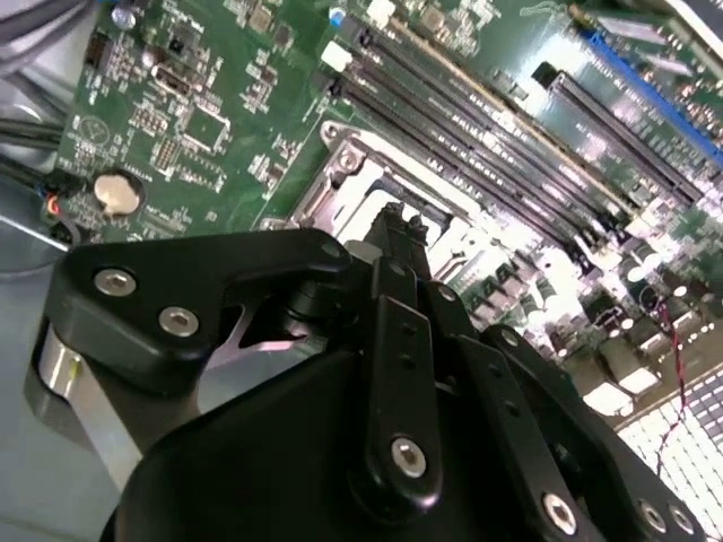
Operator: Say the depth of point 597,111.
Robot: 17.2 centimetres
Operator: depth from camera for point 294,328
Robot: 10.8 centimetres
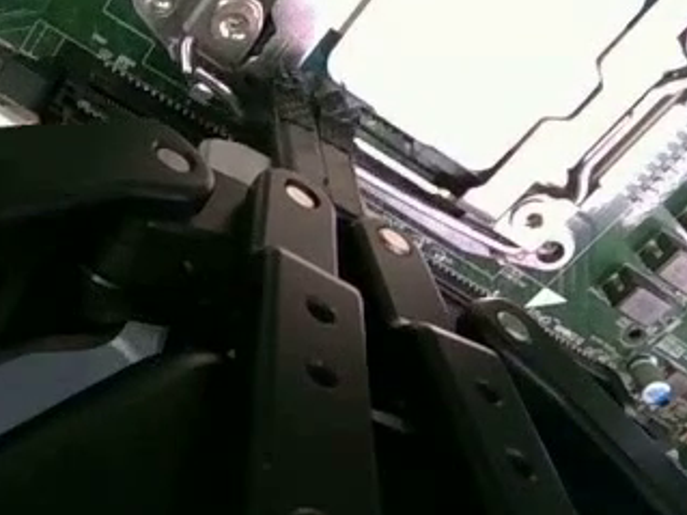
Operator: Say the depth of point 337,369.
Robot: 8.5 centimetres
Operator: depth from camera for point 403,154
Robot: 16.2 centimetres
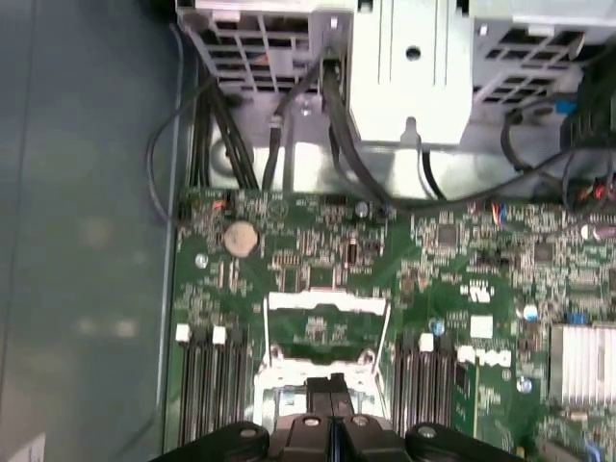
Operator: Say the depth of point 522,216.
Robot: 22.8 centimetres
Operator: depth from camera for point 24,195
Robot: 11.1 centimetres
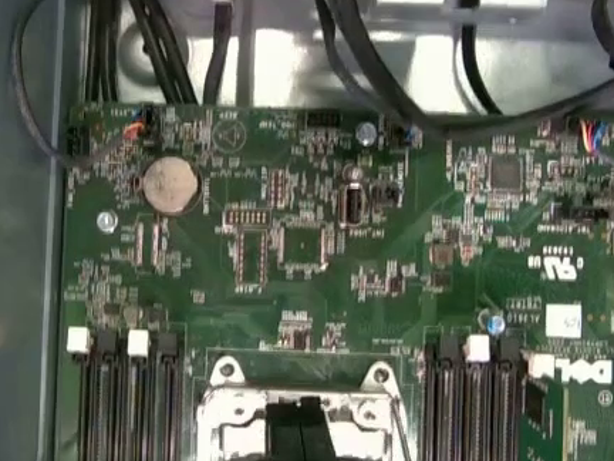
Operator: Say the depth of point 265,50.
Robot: 22.0 centimetres
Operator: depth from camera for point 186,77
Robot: 21.5 centimetres
